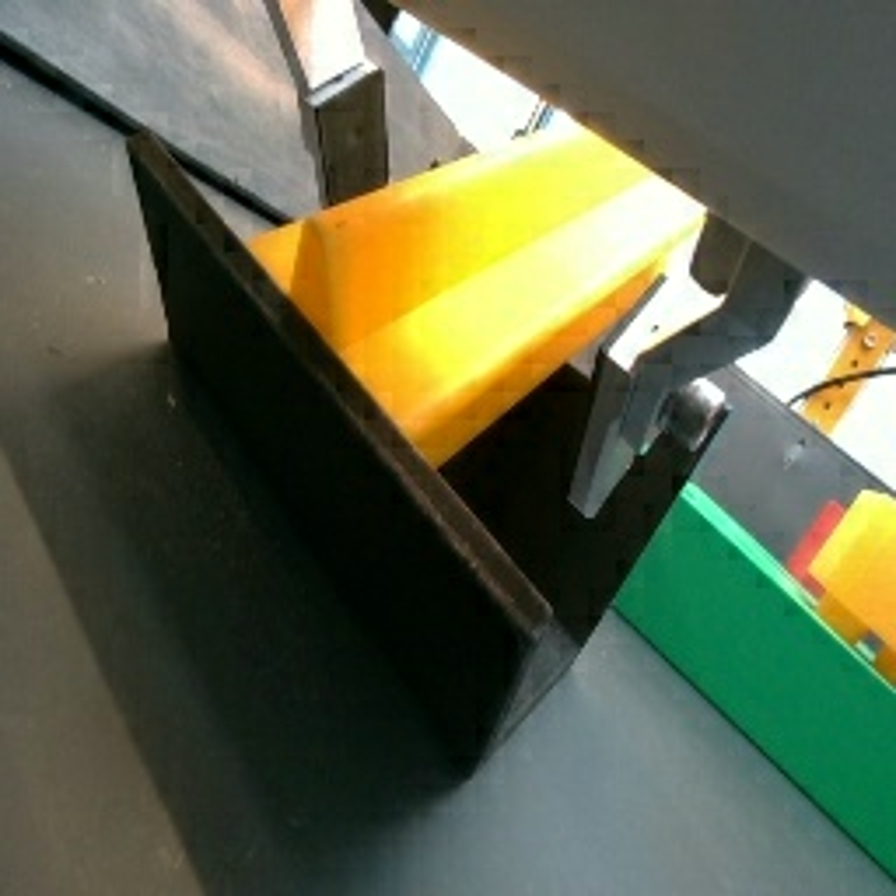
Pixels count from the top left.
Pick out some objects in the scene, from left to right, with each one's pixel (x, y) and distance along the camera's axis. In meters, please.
black plastic holder: [477, 579], 0.077 m
red plastic part: [831, 516], 0.396 m
yellow plastic part: [855, 568], 0.241 m
yellow plastic part: [866, 344], 0.542 m

